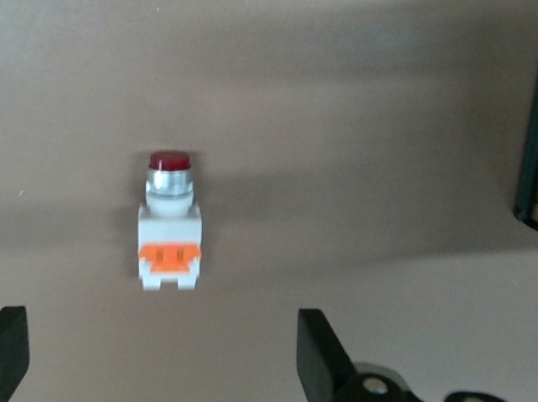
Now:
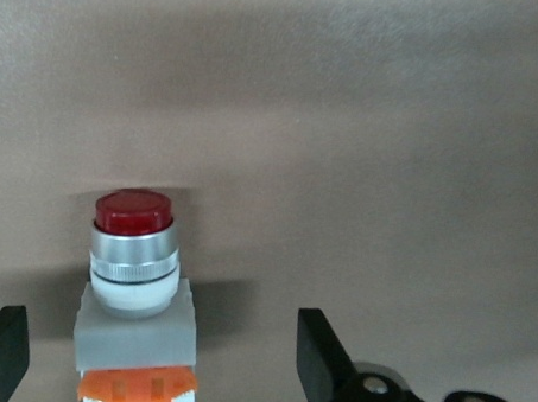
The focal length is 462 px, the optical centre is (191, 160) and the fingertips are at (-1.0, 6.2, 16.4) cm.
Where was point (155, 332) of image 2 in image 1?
[179, 226]
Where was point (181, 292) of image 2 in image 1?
[193, 206]
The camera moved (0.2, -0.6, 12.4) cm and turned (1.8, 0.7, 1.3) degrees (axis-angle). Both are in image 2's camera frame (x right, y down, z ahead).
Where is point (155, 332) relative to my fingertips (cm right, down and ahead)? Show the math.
Match in image 1: (179, 226)
Lens distortion: small
Without the rotation = (179, 226) rotated by (-1.8, -0.7, -1.3) degrees = (175, 241)
Parallax in y = 241 - 332 = -91 px
Pixels from centre = 241 - 160 = 81 px
Depth = (focal length * move down - pixels from centre * move ahead) / parallax = (462 * (-0.6) - 81 * 12.4) / (-91) = (-277.2 - 1004.4) / (-91) = -1281.6 / (-91) = 14.1 cm
Right of the camera = (x - centre x) * depth / focal length = (155 - 191) * 14.1 / 462 = -1.1 cm
Down from the camera = (y - centre y) * depth / focal length = (332 - 160) * 14.1 / 462 = 5.2 cm
Offset = (right, down, depth) - fingertips = (-1.1, 5.2, 14.1) - (-1.0, 6.2, 16.4) = (-0.1, -1.0, -2.3) cm
Between the fingers? maybe
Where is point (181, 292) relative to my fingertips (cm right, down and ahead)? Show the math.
Match in image 1: (193, 206)
Lens distortion: small
Without the rotation = (193, 206) rotated by (-1.8, -0.7, -1.3) degrees = (189, 221)
Parallax in y = 221 - 292 = -71 px
Pixels from centre = 221 - 160 = 61 px
Depth = (focal length * move down - pixels from centre * move ahead) / parallax = (462 * (-0.6) - 61 * 12.4) / (-71) = (-277.2 - 756.4) / (-71) = -1033.6 / (-71) = 14.6 cm
Right of the camera = (x - centre x) * depth / focal length = (181 - 191) * 14.6 / 462 = -0.3 cm
Down from the camera = (y - centre y) * depth / focal length = (292 - 160) * 14.6 / 462 = 4.2 cm
Offset = (right, down, depth) - fingertips = (-0.3, 4.2, 14.6) - (-1.0, 6.2, 16.4) = (0.7, -2.0, -1.8) cm
Between the fingers? no
